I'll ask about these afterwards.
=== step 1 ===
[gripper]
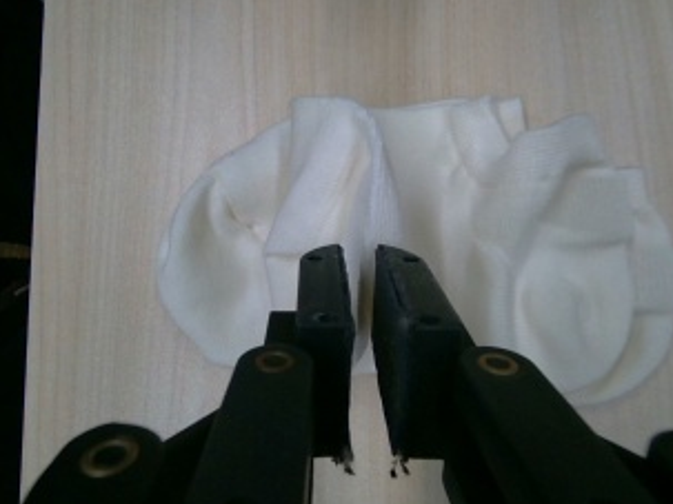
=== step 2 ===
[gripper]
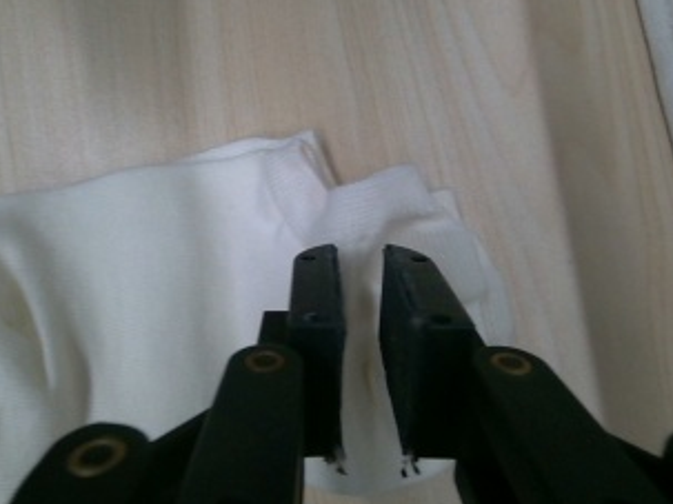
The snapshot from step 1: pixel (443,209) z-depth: 0.158 m.
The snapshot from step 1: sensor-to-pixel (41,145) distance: 0.174 m.
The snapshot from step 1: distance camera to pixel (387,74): 0.166 m.
